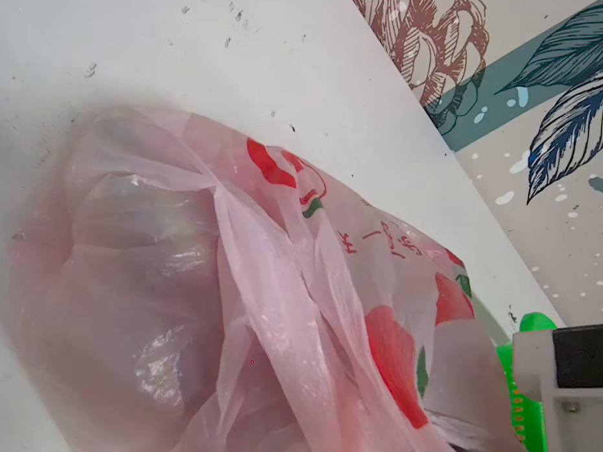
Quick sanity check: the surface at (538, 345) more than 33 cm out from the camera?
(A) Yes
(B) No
(B) No
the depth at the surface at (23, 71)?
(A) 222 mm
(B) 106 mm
(A) 222 mm
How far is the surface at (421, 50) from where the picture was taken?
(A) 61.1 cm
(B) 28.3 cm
(A) 61.1 cm
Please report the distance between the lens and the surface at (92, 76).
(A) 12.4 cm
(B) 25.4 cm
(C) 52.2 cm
(B) 25.4 cm
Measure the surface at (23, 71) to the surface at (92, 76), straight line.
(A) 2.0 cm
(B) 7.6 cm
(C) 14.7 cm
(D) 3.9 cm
(D) 3.9 cm
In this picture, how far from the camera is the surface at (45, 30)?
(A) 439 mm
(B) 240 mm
(B) 240 mm
